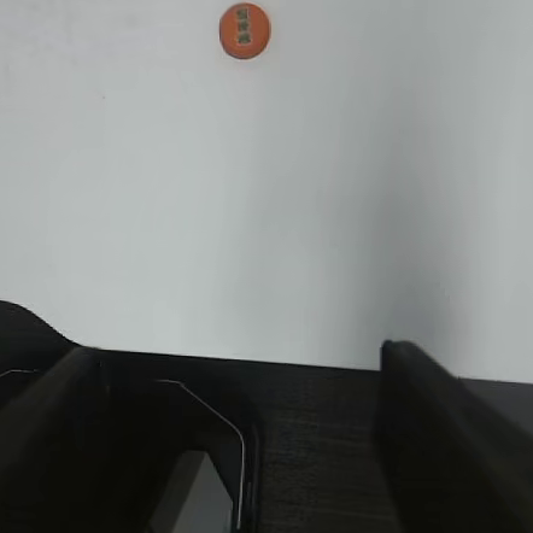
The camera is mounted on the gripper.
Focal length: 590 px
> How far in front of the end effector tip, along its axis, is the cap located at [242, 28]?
roughly 10.3 inches
